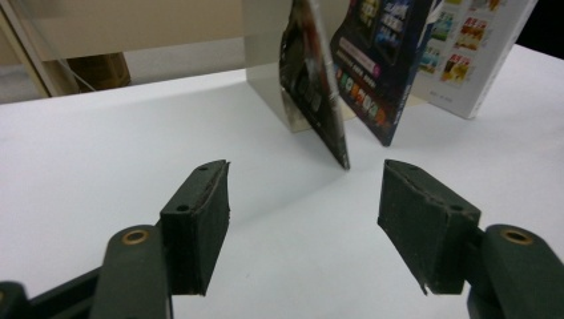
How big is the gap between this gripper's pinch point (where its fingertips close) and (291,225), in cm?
10.2

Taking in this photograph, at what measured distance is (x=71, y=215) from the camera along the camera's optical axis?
0.210m

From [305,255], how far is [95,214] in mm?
156

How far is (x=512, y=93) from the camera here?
37.8 centimetres

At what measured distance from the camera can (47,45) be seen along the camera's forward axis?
3.977 feet

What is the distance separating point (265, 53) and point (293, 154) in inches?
4.54

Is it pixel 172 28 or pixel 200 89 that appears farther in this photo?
pixel 172 28

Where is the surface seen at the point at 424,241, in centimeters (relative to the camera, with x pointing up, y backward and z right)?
(-2.2, -7.9, 3.9)

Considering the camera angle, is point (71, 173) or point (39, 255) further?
point (71, 173)

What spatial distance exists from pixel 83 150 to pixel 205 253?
25.3 cm

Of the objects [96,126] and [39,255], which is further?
[96,126]

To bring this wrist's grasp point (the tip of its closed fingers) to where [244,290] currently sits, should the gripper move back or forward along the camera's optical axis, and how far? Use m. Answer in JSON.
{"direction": "forward", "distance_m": 0.057}

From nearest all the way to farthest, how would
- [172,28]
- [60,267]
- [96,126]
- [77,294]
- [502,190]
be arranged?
[77,294]
[60,267]
[502,190]
[96,126]
[172,28]

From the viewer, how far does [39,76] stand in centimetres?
126.4

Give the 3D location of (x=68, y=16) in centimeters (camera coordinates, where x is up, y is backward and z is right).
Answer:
(59.1, -117.8, -87.7)

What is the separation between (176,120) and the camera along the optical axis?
30.8 centimetres

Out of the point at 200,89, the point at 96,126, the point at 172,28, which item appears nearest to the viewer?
the point at 96,126

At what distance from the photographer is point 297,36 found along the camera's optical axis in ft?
0.758

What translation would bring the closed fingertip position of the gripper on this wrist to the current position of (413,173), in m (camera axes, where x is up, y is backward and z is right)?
(0.003, 0.022, 0.032)

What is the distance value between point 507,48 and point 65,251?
405 mm

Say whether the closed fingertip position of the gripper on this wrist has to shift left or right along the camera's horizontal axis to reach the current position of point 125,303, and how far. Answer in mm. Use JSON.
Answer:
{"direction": "left", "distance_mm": 36}

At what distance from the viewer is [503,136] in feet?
0.988

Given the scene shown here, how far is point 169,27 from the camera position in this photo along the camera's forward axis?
1.365 m

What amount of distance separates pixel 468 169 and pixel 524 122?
0.134 metres

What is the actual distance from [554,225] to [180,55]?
238.7 cm

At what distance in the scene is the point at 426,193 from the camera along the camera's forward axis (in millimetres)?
80

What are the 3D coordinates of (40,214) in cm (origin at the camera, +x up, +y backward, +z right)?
(-4.0, -21.0, -17.7)
